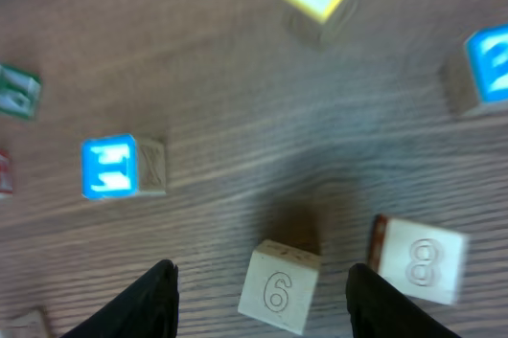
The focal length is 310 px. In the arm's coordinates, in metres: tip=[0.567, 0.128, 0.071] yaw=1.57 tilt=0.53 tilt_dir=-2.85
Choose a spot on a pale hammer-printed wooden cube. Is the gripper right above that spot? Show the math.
Pale hammer-printed wooden cube: pixel (285, 267)
Going straight down, the gripper lands at: (290, 244)
Gap right in the picture ≈ -0.001 m
Gap up in the picture ≈ -0.007 m
Picture right, in the arm's axes = (cos(yaw), sin(yaw)) = (cos(1.57), sin(1.57)) = (0.001, 1.000)
Picture up, in the arm's axes = (-sin(yaw), cos(yaw)) = (-1.000, 0.001)
Move = gap right · picture right + gap up · picture up = -0.001 · (0.001, 1.000) + (-0.007) · (-1.000, 0.001) = (0.007, -0.001) m
Target = tip + move = (0.567, 0.128) + (0.007, -0.001) = (0.574, 0.127) m
Length of the move = √(0.007² + (-0.001)²) = 0.007 m
Lined up (within 0.02 m)? 0.007 < 0.02, so yes
